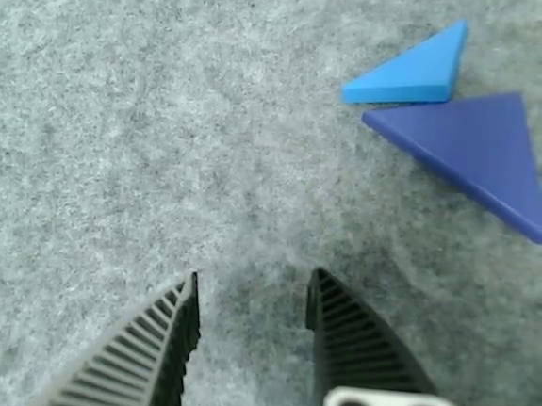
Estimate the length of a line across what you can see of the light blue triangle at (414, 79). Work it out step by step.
True size ≈ 1.8 cm
Endpoints: (400, 54), (427, 102)
Size in pixels = √((427 − 400)² + (102 − 54)²) = 55 px
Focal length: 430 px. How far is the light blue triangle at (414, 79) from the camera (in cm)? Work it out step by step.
Distance from the camera = focal length × true size / size in pixels = 430 × 1.8 / 55 = 14.1 cm
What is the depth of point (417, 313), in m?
0.141
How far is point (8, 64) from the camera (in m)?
0.173
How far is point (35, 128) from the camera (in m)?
0.168
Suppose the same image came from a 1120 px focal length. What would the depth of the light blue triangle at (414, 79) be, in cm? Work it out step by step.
Distance from the camera = focal length × true size / size in pixels = 1120 × 1.8 / 55 = 36.7 cm
